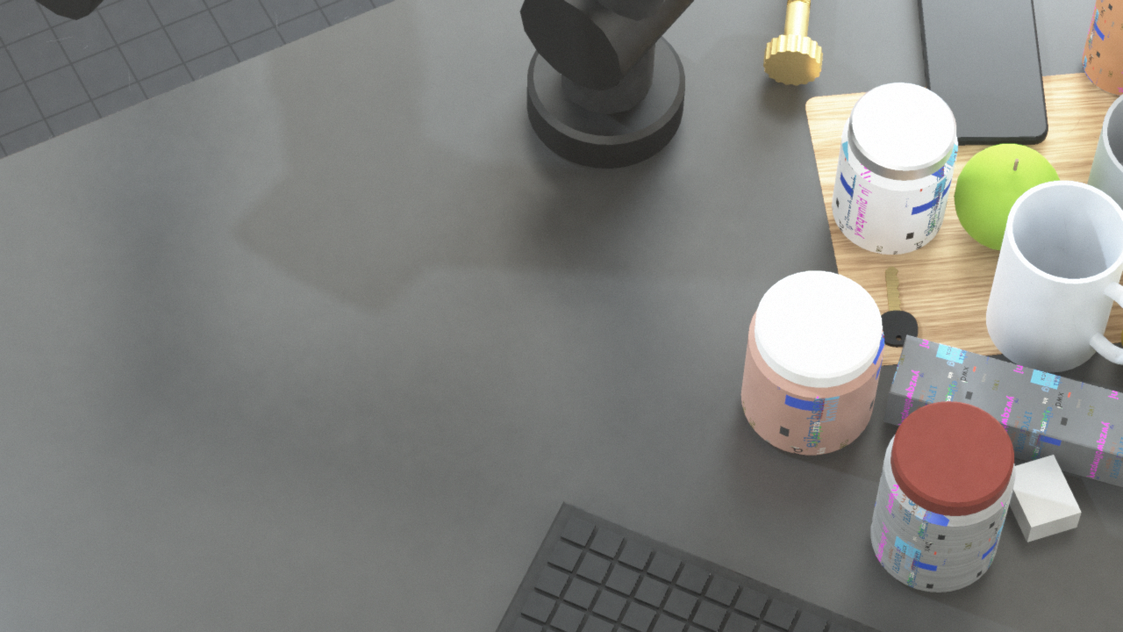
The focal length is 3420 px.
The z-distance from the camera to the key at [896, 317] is 2.2 meters.
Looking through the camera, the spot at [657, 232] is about 2.2 meters away.
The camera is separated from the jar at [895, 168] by 2.1 meters.
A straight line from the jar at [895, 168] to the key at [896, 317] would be 0.1 meters long.
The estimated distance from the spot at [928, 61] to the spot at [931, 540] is 0.4 meters.
